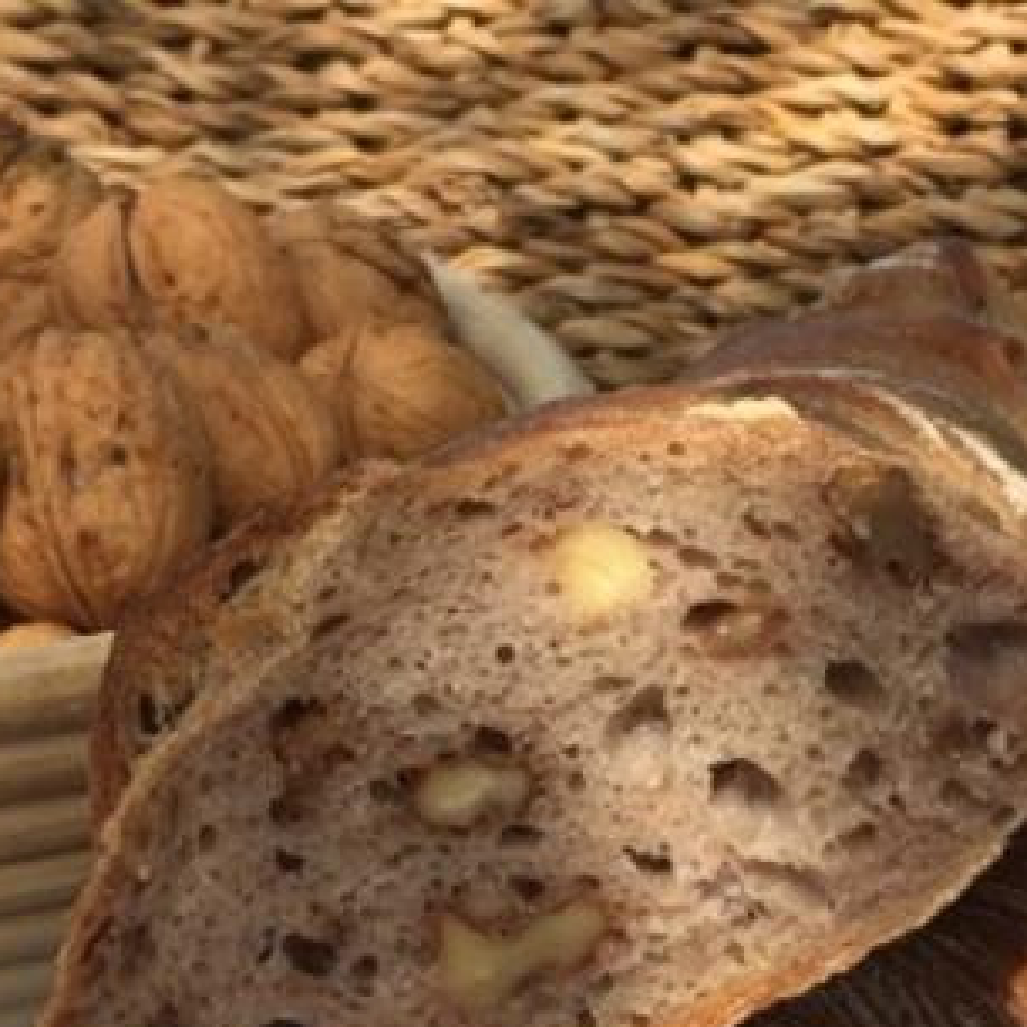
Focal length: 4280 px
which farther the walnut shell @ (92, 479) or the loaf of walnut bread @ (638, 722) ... the walnut shell
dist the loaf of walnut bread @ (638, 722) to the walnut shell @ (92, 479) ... 14.6 cm
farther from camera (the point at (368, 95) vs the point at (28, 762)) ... the point at (368, 95)
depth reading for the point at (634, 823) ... 45.9 cm
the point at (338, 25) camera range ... 69.7 cm
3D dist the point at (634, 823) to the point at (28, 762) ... 12.6 cm
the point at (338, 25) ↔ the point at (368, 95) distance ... 1.4 cm
